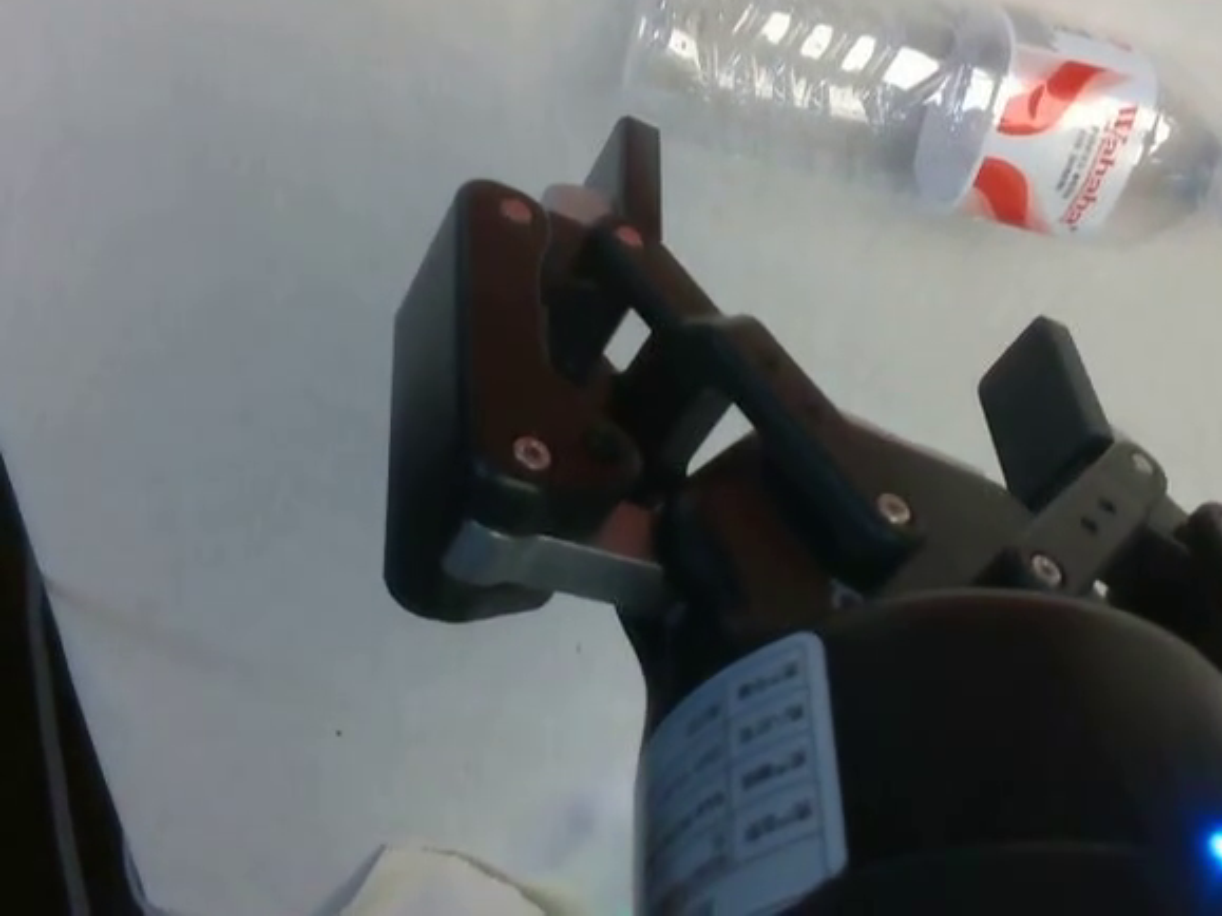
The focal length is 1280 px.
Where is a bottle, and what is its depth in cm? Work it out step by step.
Location: (982, 108)
Opposite edges: (950, 211), (998, 5)
Size in pixels = √((998 - 950)² + (211 - 5)²) = 212 px
True size ≈ 6.5 cm
Depth = focal length × true size / size in pixels = 1280 × 6.5 / 212 = 39.2 cm
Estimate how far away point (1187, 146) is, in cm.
41.9
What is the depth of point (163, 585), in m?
0.57
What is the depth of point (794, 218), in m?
0.47
